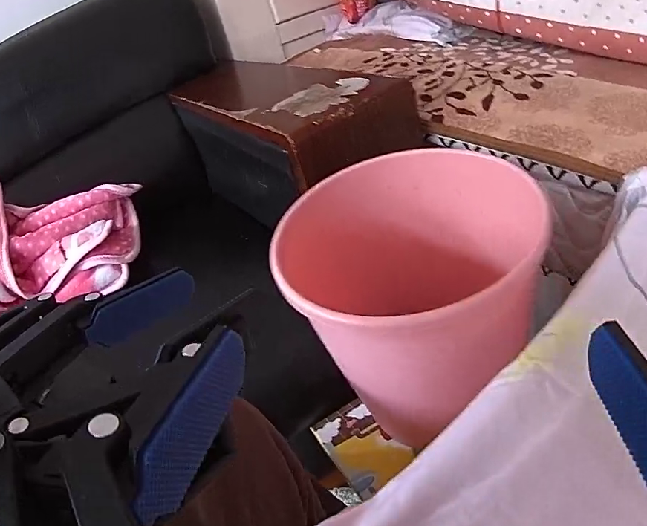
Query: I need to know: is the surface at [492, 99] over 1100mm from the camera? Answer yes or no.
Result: No.
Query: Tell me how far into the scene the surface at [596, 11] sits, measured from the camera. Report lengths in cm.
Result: Approx. 49.2cm.
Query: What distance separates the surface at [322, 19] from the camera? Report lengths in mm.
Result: Approx. 995mm.
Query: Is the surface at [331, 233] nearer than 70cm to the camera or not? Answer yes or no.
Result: Yes.
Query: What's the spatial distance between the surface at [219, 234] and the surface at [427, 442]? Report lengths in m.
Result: Approx. 0.461m.
